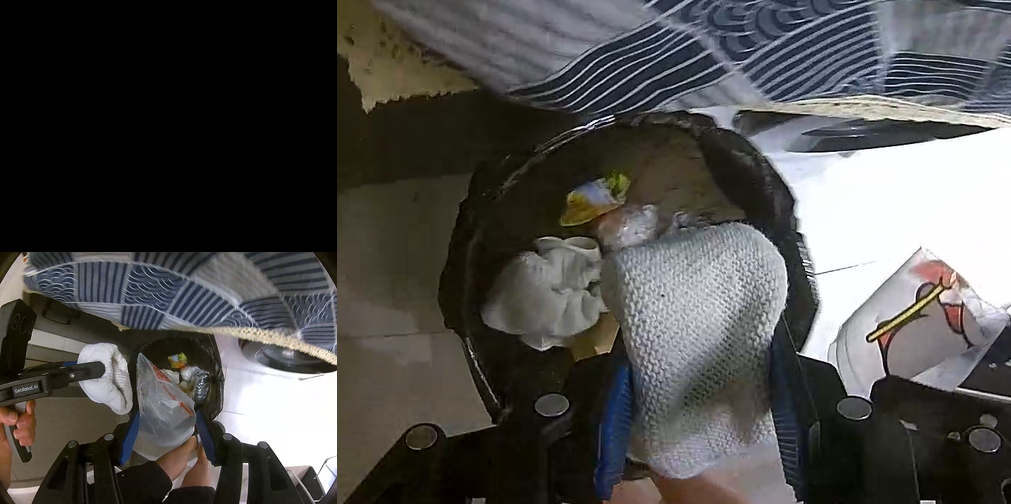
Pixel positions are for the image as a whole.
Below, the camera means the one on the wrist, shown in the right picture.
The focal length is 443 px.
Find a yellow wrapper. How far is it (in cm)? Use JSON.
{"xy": [591, 200], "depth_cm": 32.3}
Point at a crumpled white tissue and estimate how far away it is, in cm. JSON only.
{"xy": [548, 296], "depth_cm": 27.3}
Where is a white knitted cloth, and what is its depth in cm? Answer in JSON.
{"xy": [701, 332], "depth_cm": 9.8}
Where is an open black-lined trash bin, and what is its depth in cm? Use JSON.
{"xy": [776, 196], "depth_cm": 30.5}
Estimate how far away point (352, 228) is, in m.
0.58
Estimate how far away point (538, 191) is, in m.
0.27
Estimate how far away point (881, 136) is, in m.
0.59
